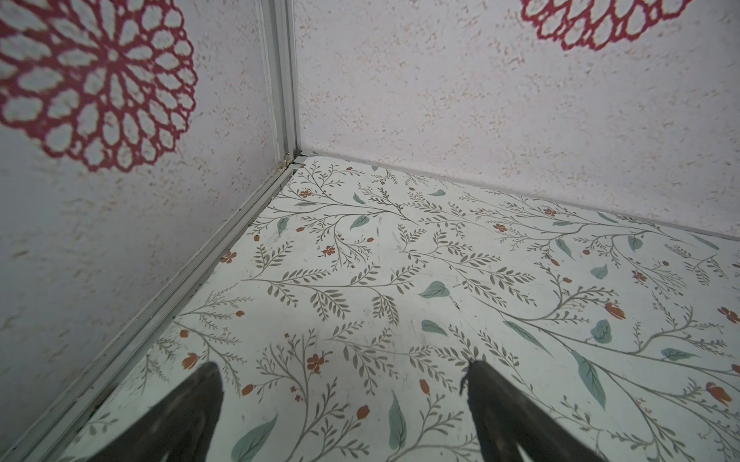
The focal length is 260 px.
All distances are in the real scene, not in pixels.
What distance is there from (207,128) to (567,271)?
0.439m

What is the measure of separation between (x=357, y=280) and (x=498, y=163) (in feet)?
1.018

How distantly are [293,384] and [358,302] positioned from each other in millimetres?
85

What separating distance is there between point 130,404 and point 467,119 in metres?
0.474

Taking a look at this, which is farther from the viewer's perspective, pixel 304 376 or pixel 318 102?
pixel 318 102

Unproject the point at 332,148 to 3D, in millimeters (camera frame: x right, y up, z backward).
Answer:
(-29, 135, -468)

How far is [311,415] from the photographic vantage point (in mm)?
182

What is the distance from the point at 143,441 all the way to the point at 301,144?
45.4cm

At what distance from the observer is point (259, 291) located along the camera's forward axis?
0.827 feet

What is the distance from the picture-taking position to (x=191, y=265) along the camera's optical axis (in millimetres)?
306

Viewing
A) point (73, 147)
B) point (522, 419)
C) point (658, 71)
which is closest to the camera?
point (522, 419)

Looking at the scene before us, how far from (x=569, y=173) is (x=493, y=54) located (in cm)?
20.7

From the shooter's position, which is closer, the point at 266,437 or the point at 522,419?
the point at 522,419

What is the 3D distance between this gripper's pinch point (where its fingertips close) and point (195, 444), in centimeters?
5.0

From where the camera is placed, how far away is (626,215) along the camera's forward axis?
39.9 cm

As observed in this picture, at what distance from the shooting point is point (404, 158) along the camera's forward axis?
17.79 inches

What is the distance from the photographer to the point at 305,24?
0.377 metres

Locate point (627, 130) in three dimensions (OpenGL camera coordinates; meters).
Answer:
(0.374, 0.123, -0.348)

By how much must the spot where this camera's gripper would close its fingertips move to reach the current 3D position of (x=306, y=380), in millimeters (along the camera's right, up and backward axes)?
(-31, -57, -104)

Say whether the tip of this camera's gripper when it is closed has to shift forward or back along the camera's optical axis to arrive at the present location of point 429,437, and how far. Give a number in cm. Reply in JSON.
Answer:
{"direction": "forward", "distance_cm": 8.2}

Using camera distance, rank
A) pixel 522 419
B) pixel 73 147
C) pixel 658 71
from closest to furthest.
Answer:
1. pixel 522 419
2. pixel 73 147
3. pixel 658 71

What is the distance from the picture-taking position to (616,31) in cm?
29.8

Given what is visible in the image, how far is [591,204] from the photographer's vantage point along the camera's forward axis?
40.1 centimetres

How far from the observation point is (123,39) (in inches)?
8.28

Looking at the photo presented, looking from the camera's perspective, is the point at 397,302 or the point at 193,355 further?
the point at 397,302

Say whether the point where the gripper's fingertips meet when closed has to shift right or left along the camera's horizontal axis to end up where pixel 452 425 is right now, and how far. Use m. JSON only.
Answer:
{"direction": "right", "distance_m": 0.073}

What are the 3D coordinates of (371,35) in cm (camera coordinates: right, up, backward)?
(3.2, 25.3, -36.5)
